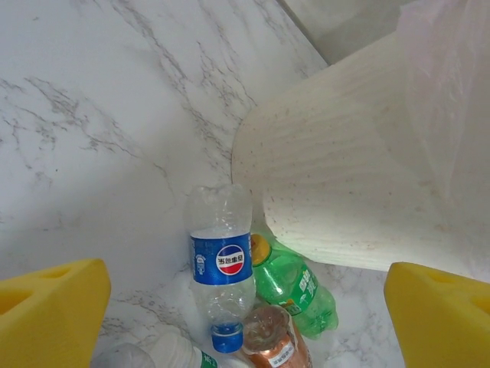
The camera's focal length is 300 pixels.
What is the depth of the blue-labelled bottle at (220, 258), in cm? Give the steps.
Actual size ≈ 15.5 cm
Opposite edges: (217, 187), (224, 352)
Size in pixels = √((224 - 217)² + (352 - 187)²) = 165 px
Distance from the camera = focal length × actual size / size in pixels = 300 × 15.5 / 165 = 28.2 cm
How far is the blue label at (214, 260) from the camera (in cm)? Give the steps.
Actual size ≈ 5.2 cm
Opposite edges: (193, 262), (250, 258)
Size in pixels = √((250 - 193)² + (262 - 258)²) = 57 px
Distance from the camera = focal length × actual size / size in pixels = 300 × 5.2 / 57 = 27.4 cm
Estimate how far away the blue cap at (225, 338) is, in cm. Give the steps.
Actual size ≈ 2.9 cm
Opposite edges: (212, 339), (243, 337)
Size in pixels = √((243 - 212)² + (339 - 337)²) = 31 px
Distance from the camera = focal length × actual size / size in pixels = 300 × 2.9 / 31 = 28.1 cm
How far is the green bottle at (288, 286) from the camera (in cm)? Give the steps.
Actual size ≈ 5.4 cm
Opposite edges: (274, 304), (307, 266)
Size in pixels = √((307 - 274)² + (304 - 266)²) = 50 px
Distance from the camera = focal length × actual size / size in pixels = 300 × 5.4 / 50 = 32.4 cm
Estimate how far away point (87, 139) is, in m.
0.25
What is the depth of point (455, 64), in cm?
17.4
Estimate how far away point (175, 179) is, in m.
0.30
